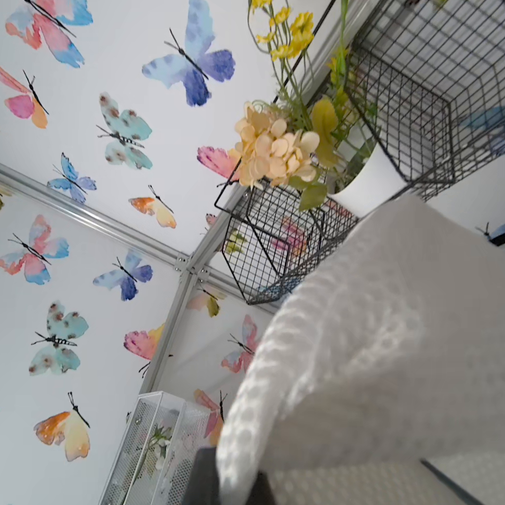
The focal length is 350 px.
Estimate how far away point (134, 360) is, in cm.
78.5
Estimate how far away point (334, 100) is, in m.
0.335
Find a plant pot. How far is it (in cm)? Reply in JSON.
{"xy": [379, 181], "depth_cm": 32.0}
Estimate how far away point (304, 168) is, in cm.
31.2
